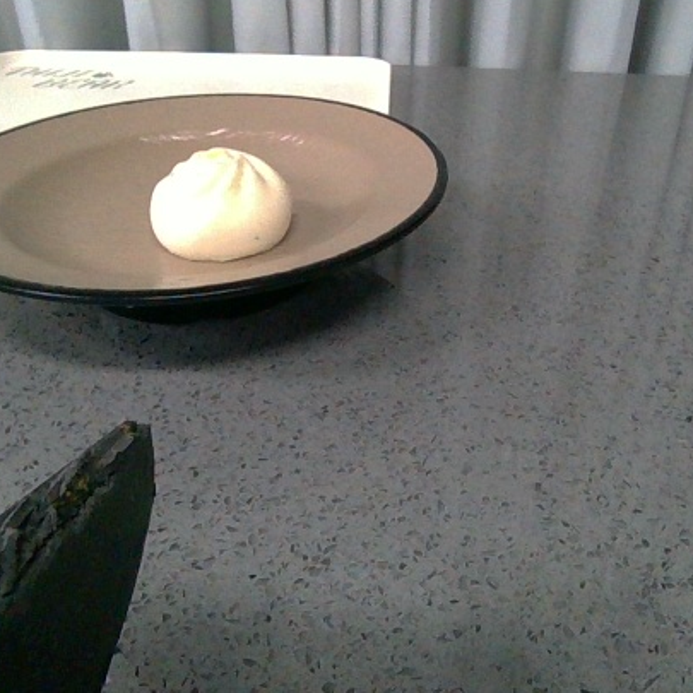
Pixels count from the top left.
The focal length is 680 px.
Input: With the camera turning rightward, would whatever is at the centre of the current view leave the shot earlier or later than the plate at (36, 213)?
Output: Later
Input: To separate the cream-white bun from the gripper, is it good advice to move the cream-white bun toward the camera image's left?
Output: Yes
